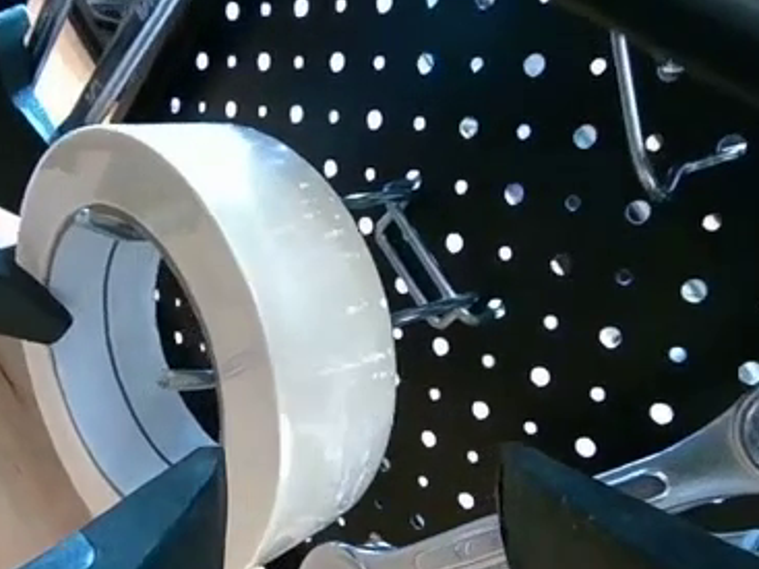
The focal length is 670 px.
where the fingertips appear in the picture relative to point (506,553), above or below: above
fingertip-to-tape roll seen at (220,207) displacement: left by 2.6 centimeters, up by 3.8 centimeters, forward by 3.1 centimeters
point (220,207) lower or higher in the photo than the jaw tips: higher
